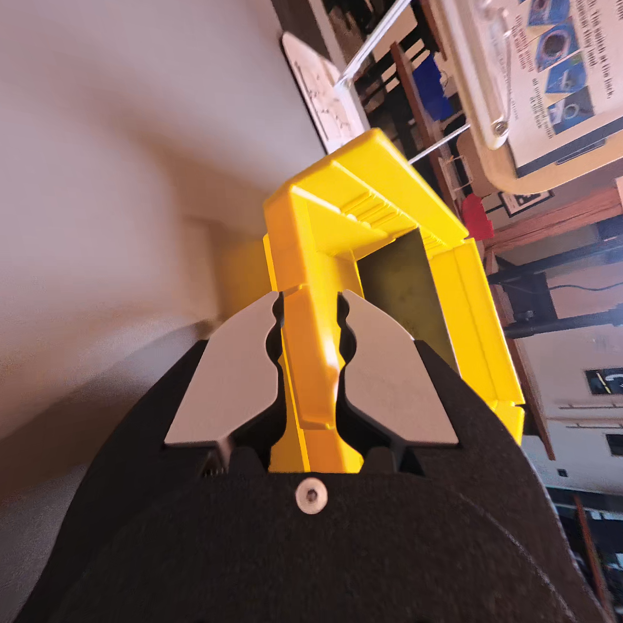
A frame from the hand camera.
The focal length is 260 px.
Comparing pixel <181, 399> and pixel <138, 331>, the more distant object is pixel <138, 331>.
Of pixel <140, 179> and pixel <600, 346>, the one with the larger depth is pixel <600, 346>.
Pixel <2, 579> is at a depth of 3.2 inches.
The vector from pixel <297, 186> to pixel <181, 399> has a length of 5.1 inches.
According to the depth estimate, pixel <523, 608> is 1.5 inches from the camera.
